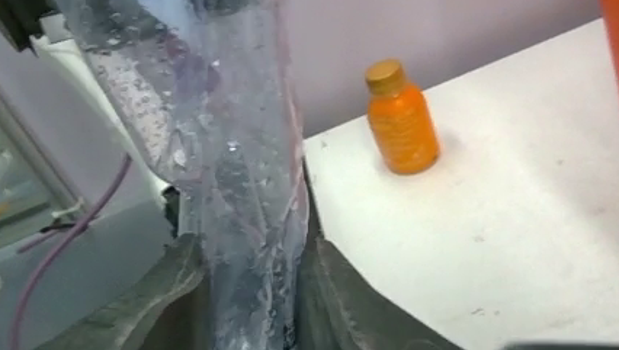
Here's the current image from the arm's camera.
What's the range from the camera to the point at (x=182, y=278) in centimeters? No need to be exact. Spell it out.

eleven centimetres

Check whether the point at (x=278, y=330) lies at a greater depth than the point at (x=51, y=172). Answer yes or no.

no

Is the point at (x=156, y=228) less than 40 centimetres from the camera? Answer yes or no.

no

how far away is the point at (x=182, y=278) from the point at (x=278, y=330)
[centimeters] No need to be exact. Spell it out.

three centimetres

how far between the point at (x=326, y=172) and the point at (x=156, y=228)
[centimeters] No need to be exact. Spell it out.

twenty-three centimetres

Estimate how far from the lens the point at (x=343, y=127) is. [centimeters] No need to be exact. Spell it out.

eighty-three centimetres

